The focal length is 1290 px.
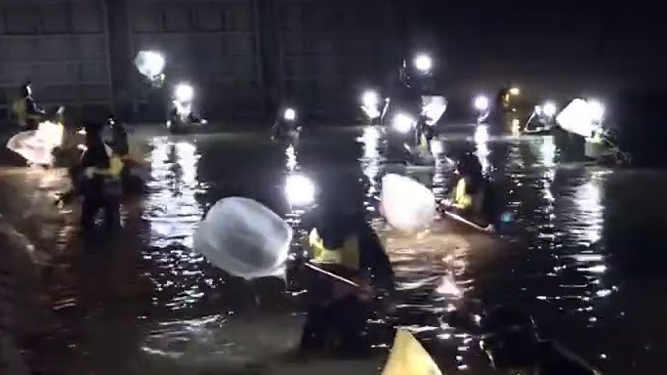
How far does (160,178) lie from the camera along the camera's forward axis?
21072mm

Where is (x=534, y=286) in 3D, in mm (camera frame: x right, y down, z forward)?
(1919, 946, 12209)

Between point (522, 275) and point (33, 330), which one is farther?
point (522, 275)

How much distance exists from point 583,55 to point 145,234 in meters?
25.6

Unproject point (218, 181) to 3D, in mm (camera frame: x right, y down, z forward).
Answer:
(-1810, -99, 20492)

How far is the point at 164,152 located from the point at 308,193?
30.5ft

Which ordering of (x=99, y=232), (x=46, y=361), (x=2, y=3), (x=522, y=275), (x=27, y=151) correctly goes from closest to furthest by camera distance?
(x=46, y=361), (x=522, y=275), (x=99, y=232), (x=27, y=151), (x=2, y=3)

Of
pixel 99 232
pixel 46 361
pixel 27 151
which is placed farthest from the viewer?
pixel 27 151

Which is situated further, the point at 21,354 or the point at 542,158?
the point at 542,158

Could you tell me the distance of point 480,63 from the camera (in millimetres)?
37232

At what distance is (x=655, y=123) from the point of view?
3327 cm

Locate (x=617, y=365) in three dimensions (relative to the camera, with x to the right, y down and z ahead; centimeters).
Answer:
(209, 131, 938)

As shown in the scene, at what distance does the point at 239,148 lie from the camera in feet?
86.5

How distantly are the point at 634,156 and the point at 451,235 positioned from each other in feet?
35.8

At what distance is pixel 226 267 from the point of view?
1124cm

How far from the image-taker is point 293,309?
1143cm

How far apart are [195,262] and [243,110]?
22.1 m

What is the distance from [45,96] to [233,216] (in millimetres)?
24006

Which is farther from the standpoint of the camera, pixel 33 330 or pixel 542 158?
pixel 542 158

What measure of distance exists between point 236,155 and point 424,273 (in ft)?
40.3

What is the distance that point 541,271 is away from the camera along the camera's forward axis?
12.9 m

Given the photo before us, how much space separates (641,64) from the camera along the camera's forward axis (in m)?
39.2

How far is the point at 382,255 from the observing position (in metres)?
9.79
